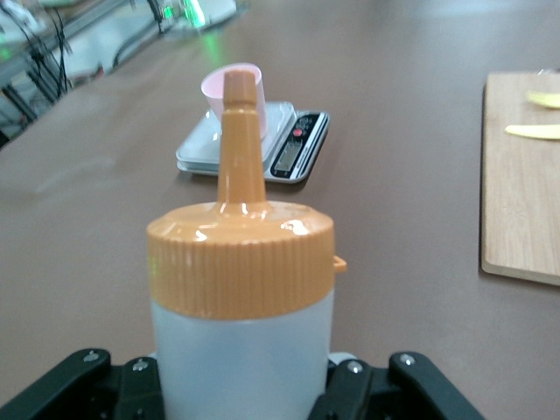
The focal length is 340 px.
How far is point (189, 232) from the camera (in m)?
0.08
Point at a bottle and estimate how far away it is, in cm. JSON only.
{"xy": [243, 264], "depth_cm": 7.3}
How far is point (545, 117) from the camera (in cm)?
40.2
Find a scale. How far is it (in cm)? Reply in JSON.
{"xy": [290, 146], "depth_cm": 46.7}
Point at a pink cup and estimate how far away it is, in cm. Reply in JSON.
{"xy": [213, 83], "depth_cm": 42.9}
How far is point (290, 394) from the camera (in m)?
0.08
